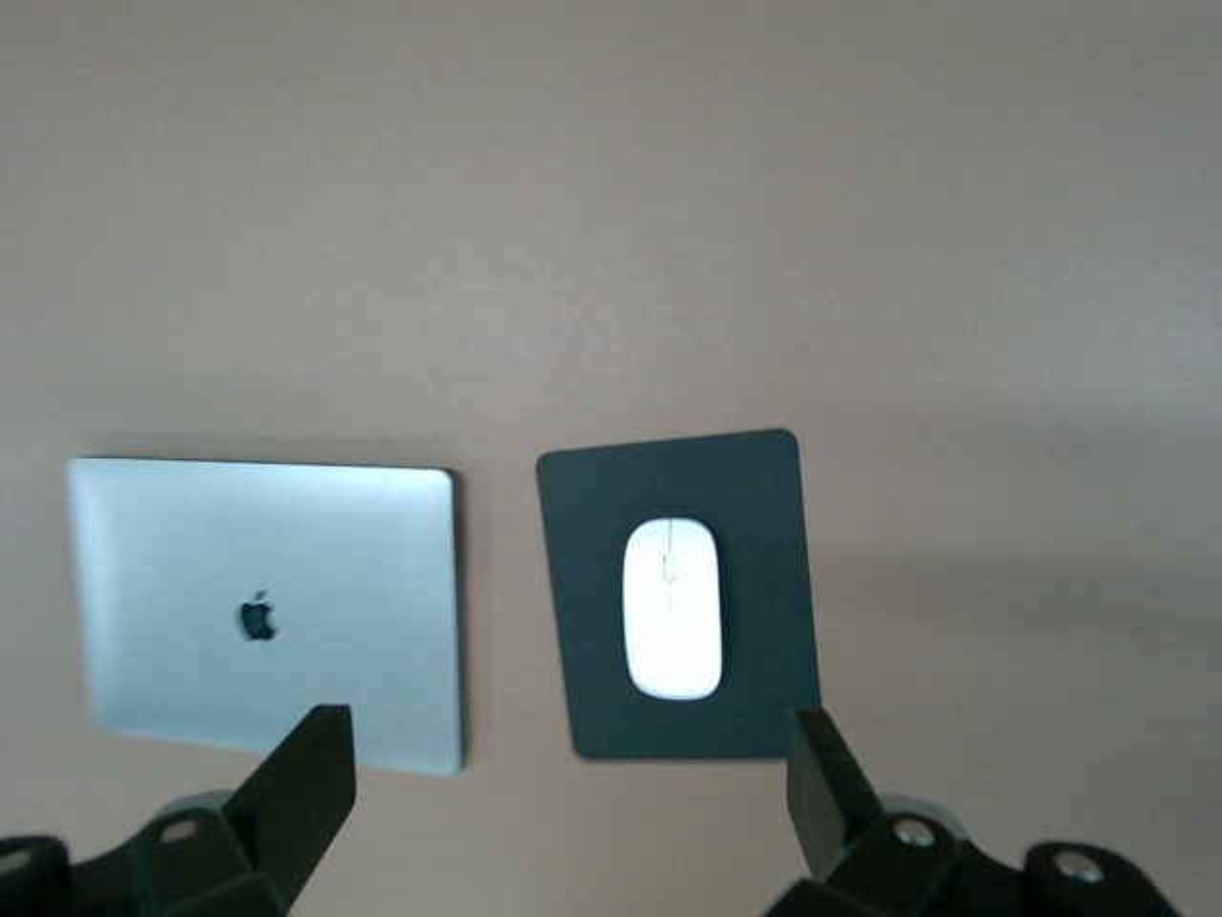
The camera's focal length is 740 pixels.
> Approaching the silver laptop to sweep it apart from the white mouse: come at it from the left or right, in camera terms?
Right
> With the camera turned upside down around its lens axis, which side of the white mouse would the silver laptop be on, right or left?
Right
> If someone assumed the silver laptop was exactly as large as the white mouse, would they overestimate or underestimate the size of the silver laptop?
Underestimate
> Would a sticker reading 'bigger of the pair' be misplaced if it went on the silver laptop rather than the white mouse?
No
